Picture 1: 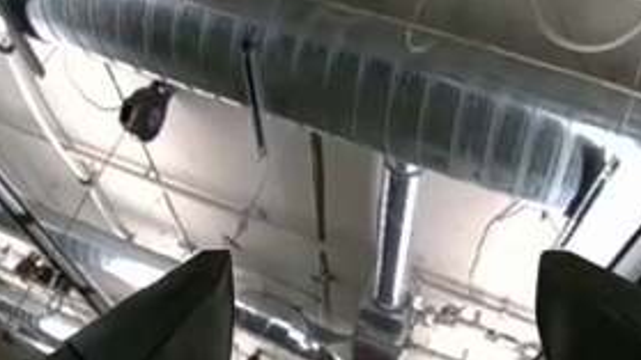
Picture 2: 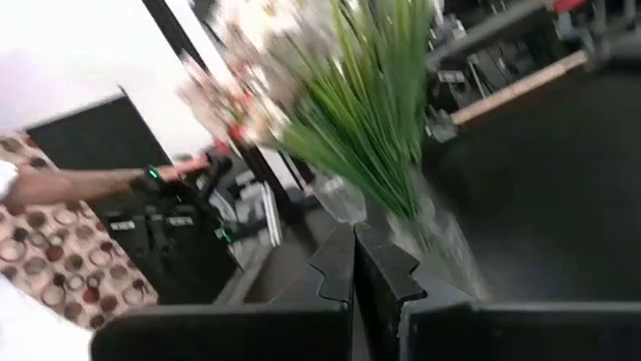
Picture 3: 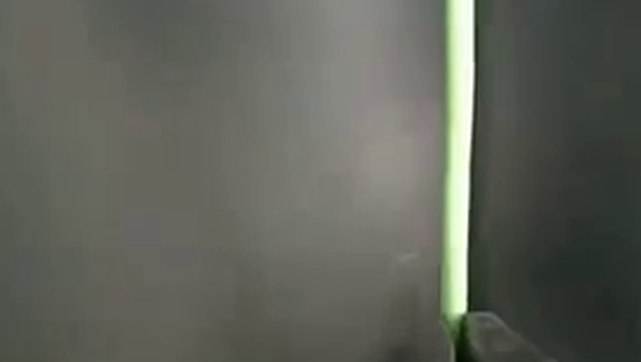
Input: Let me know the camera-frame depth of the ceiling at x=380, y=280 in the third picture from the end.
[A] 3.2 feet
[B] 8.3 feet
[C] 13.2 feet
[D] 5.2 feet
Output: C
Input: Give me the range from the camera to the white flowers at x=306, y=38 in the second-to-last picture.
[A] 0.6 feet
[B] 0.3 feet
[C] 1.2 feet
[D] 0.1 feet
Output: A
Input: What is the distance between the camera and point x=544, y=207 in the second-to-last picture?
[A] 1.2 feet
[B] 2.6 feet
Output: A
